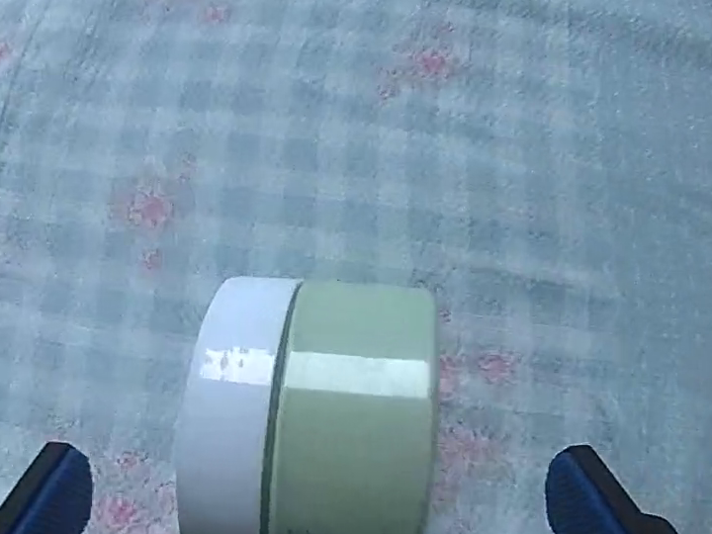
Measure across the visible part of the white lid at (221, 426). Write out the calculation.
True size ≈ 1.5 cm
Edges: (178, 421), (267, 432)
Apparent size = √((267 − 178)² + (432 − 421)²) = 90 px
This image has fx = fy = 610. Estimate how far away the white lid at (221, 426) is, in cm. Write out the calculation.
Distance from the camera = focal length × true size / apparent size = 610 × 1.5 / 90 = 10.2 cm
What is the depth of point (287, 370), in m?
0.103
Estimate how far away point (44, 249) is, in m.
0.174
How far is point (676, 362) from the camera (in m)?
0.156
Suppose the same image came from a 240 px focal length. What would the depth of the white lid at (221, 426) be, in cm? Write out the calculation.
Distance from the camera = focal length × true size / apparent size = 240 × 1.5 / 90 = 4.0 cm
